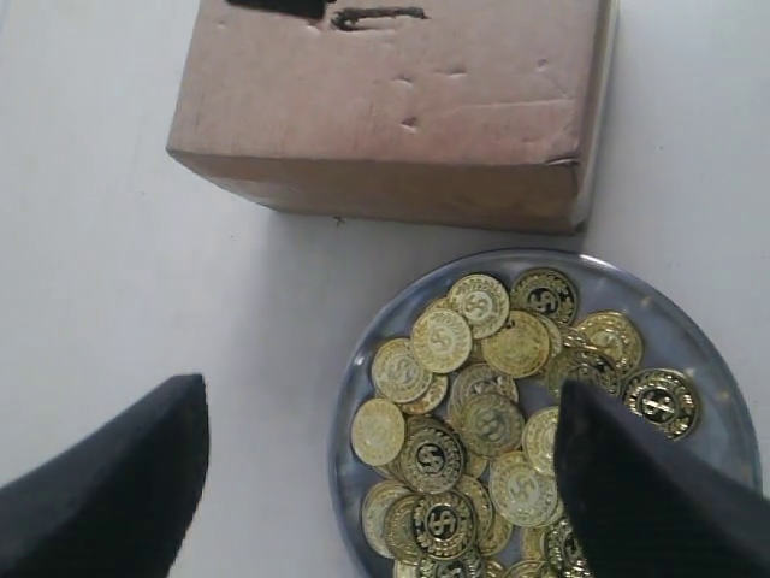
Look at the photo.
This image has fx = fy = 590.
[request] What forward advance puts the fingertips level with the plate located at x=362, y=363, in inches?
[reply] 7.5 inches
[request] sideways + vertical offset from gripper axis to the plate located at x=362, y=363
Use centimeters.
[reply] left by 1.3 centimeters, down by 9.8 centimeters
